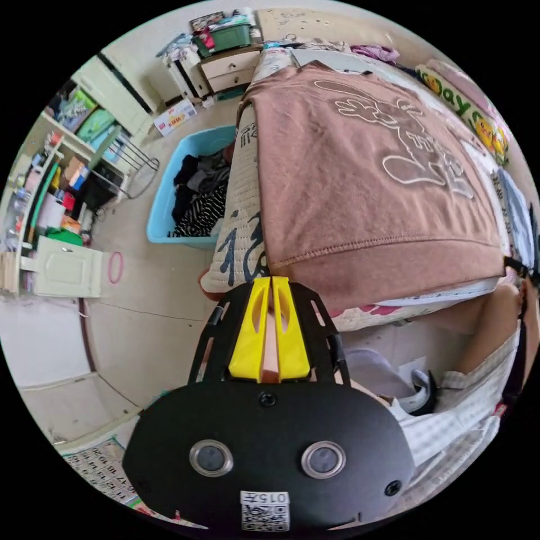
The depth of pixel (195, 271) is 76.2 centimetres.
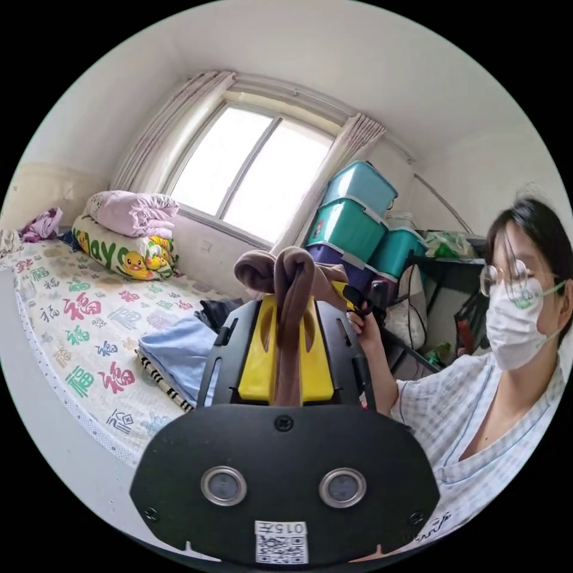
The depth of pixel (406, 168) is 142.4 centimetres.
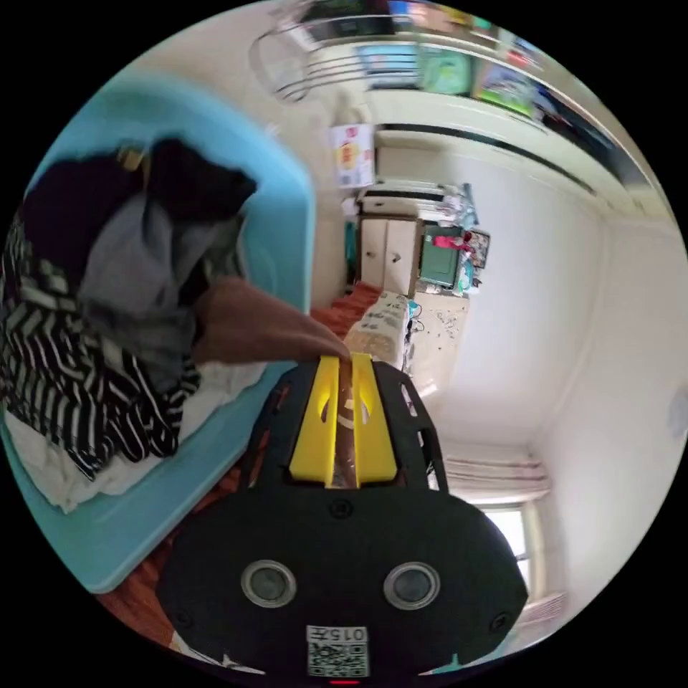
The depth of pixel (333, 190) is 92.1 centimetres.
